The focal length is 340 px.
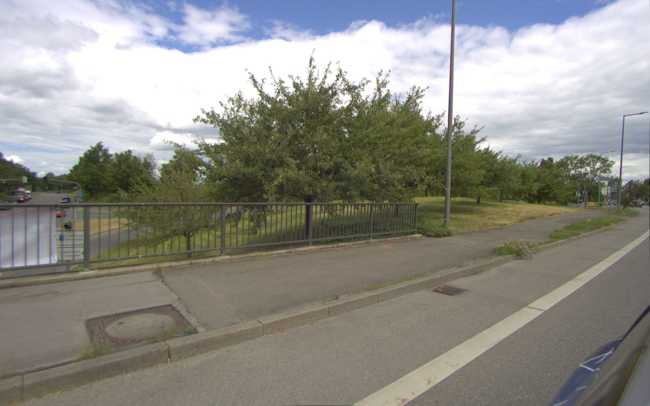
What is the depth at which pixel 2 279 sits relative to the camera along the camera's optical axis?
2353 cm

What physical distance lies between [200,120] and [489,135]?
14576 mm

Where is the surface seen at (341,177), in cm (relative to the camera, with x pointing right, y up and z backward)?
(70, 69, -1112)

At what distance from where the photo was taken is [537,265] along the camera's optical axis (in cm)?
781

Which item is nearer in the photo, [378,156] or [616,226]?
[378,156]

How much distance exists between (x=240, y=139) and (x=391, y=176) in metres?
6.01

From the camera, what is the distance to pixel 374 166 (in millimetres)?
10547

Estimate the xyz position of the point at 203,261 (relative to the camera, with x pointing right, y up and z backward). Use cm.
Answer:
(-681, -349, -1950)

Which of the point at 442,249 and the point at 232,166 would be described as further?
the point at 232,166

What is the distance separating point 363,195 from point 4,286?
2542cm

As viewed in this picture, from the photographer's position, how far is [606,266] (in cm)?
762

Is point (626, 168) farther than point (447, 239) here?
Yes

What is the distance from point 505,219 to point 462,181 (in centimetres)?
338

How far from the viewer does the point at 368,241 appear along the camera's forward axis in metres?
9.05

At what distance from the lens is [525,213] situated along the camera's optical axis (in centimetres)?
2543

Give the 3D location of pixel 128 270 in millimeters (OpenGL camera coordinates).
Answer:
(-13972, -5030, -24436)

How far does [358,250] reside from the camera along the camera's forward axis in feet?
25.7

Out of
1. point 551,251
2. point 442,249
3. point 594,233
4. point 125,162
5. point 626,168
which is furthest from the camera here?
point 125,162

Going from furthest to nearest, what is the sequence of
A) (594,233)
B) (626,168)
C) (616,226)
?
1. (626,168)
2. (616,226)
3. (594,233)

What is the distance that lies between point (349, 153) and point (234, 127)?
461cm

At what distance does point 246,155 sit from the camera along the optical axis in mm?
10735

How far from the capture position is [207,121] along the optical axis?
12.9 m

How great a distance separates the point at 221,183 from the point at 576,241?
12818mm
